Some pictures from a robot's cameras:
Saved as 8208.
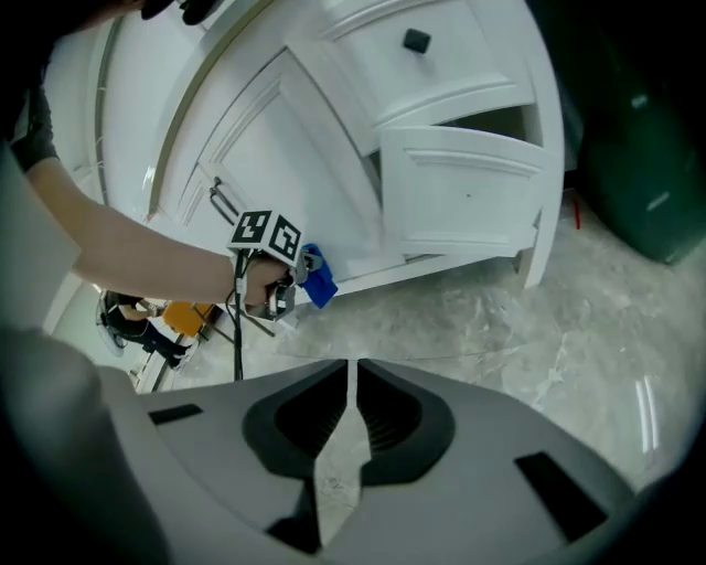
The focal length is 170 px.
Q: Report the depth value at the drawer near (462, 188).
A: Seen from the camera, the drawer near (462, 188) lies at a depth of 21.2 centimetres.
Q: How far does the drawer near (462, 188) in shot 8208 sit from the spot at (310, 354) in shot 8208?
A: A string stretched from the spot at (310, 354) in shot 8208 to the drawer near (462, 188) in shot 8208 would measure 69.4 centimetres.
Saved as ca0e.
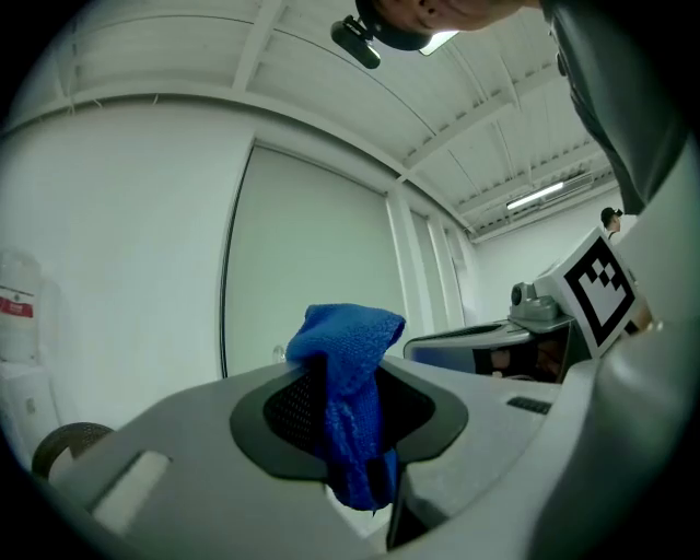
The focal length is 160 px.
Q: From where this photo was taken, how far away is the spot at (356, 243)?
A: Looking through the camera, the spot at (356, 243) is about 144.8 centimetres away.
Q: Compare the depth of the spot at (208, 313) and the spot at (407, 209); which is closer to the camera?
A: Of the spot at (208, 313) and the spot at (407, 209), the shallower in depth is the spot at (208, 313).
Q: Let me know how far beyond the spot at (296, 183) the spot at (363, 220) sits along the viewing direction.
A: The spot at (363, 220) is farther from the camera than the spot at (296, 183) by 37.2 centimetres.
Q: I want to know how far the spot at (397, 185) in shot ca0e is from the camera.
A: The distance from the camera to the spot at (397, 185) in shot ca0e comes out to 185.4 centimetres.
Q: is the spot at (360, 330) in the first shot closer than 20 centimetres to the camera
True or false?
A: False
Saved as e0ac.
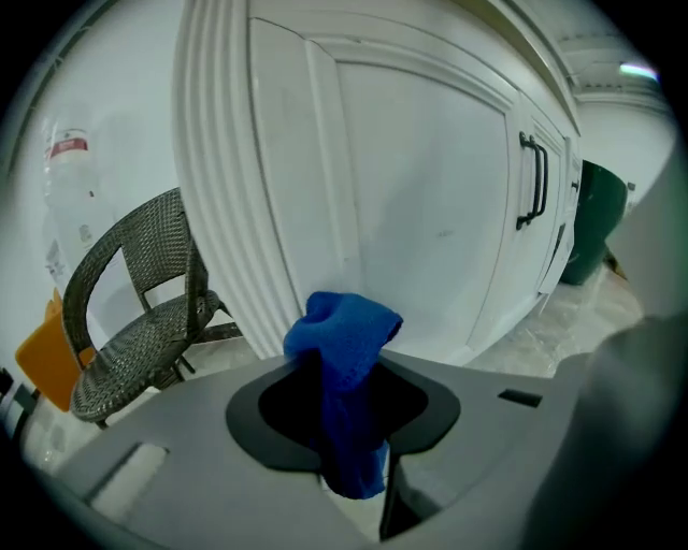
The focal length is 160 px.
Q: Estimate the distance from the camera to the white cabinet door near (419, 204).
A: The range from the camera to the white cabinet door near (419, 204) is 10.9 centimetres.
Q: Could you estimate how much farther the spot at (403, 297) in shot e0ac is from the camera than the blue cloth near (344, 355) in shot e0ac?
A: Depth-wise, the spot at (403, 297) in shot e0ac exceeds the blue cloth near (344, 355) in shot e0ac by 6.5 centimetres.
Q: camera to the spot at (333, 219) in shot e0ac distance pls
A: The spot at (333, 219) in shot e0ac appears at a camera distance of 9.8 centimetres.
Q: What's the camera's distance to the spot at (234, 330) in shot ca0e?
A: The distance between the lens and the spot at (234, 330) in shot ca0e is 76.0 centimetres.
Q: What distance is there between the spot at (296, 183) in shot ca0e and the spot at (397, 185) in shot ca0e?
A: The spot at (296, 183) in shot ca0e and the spot at (397, 185) in shot ca0e are 126.9 centimetres apart.
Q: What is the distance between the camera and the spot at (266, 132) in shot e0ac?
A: Relative to the camera, the spot at (266, 132) in shot e0ac sits at a depth of 6.5 centimetres.
